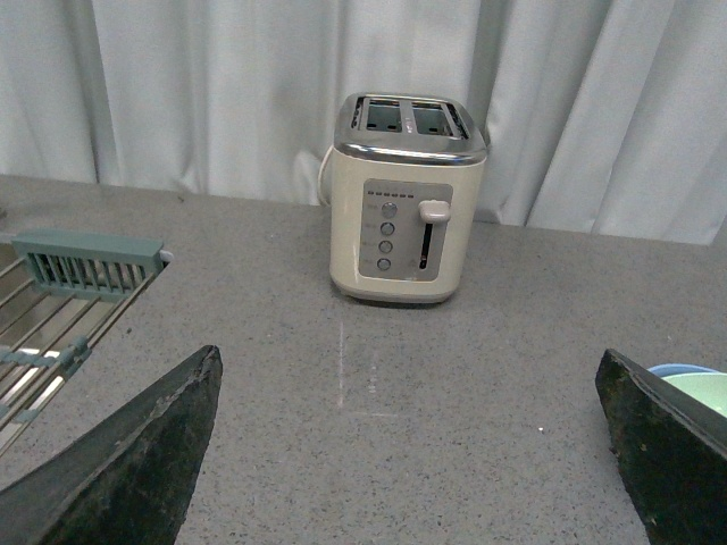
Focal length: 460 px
Input: Left or right: where is the blue bowl at (685, 369) relative to the jaws?
Options: left | right
Output: right
Input: What left-right shift would put the TCP in line with the green bowl at (705, 386)?
Options: 27.1 cm left | 27.1 cm right
Output: 27.1 cm right
Input: What is the remaining forward travel for the fingers to reach the blue bowl at (685, 369)?
Options: 182.0 cm | 88.8 cm | 21.2 cm | 43.4 cm
Output: 21.2 cm
Input: Homework: given the wrist camera view, must the robot's hand move up or down to point directly at the green bowl at (705, 386)?
Options: down | up
Output: down
